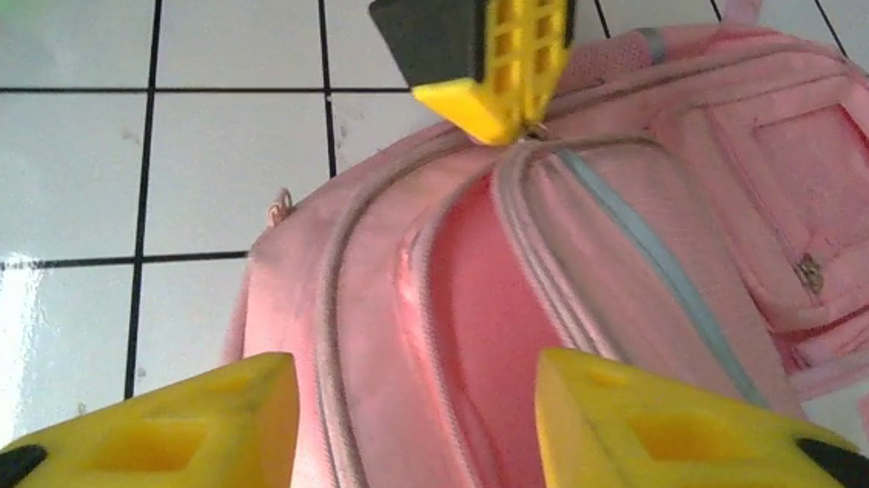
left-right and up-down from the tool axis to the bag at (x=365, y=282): Left by 1.4 cm and down by 4.9 cm.
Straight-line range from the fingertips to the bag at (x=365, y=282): 10.1 cm.
